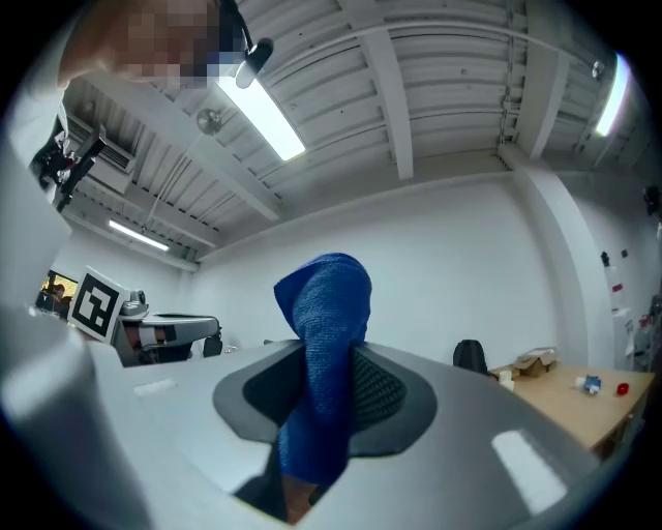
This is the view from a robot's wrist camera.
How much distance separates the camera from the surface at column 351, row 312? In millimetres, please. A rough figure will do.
101 mm.
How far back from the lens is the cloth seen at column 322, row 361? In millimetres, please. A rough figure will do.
88 mm.
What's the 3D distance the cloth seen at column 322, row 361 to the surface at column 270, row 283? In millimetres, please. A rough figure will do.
2625 mm.
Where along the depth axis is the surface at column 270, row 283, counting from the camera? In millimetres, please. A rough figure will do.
2496 mm.
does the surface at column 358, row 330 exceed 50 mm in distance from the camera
Yes.
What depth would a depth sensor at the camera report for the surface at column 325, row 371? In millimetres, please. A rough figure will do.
85 mm.
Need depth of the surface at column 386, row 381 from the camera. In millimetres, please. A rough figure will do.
60 mm.
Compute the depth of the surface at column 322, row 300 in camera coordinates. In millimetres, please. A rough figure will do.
99 mm.
